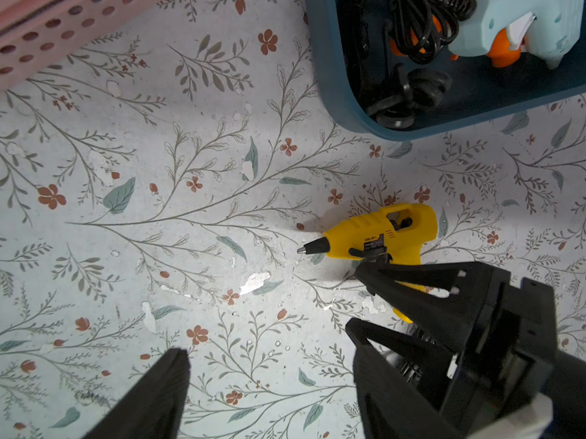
> What is the true 3D distance from the spot at [289, 428] to the spot at [302, 345]?
a. 5 centimetres
b. 9 centimetres
c. 31 centimetres
d. 17 centimetres
b.
> Report the depth value at the yellow hot melt glue gun at pixel [376, 235].
a. 44 centimetres
b. 12 centimetres
c. 23 centimetres
c.
> i need the depth for the spot at [289, 428]
a. 56 centimetres
b. 113 centimetres
c. 228 centimetres
d. 28 centimetres
d.
> How far is the spot at [394, 408] from where the picture was taken?
a. 7 centimetres
b. 5 centimetres
a.
